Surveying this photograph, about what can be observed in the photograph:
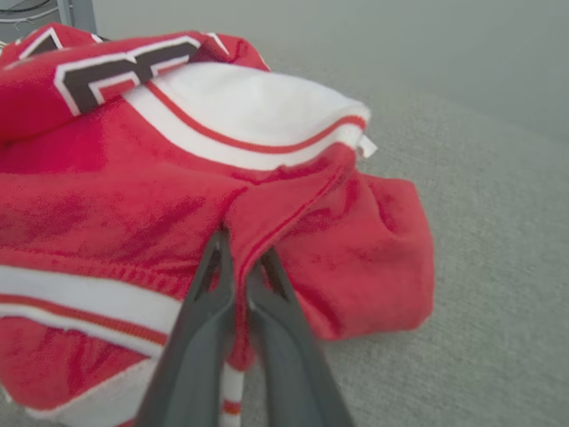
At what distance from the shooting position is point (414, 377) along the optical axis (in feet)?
0.461

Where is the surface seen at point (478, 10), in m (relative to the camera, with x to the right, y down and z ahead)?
(0.259, -0.272, 0.527)

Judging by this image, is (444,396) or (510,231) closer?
(444,396)

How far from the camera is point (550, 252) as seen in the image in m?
0.199

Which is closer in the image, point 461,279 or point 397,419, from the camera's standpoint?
point 397,419

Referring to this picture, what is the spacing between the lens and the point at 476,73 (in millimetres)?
581

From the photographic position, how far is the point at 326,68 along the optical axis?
28.3cm

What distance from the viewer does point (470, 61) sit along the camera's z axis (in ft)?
1.883

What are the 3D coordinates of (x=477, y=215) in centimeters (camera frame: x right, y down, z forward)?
(9.9, 0.1, 20.5)

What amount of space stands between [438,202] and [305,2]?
20.10 inches

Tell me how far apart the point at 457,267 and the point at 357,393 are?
0.079 m

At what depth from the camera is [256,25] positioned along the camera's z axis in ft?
2.124

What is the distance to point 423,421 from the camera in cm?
13.1

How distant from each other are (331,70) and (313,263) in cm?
19.9

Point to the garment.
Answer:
(102,182)

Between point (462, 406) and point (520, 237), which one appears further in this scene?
point (520, 237)

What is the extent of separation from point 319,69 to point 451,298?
0.613ft

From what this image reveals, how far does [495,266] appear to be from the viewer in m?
0.183
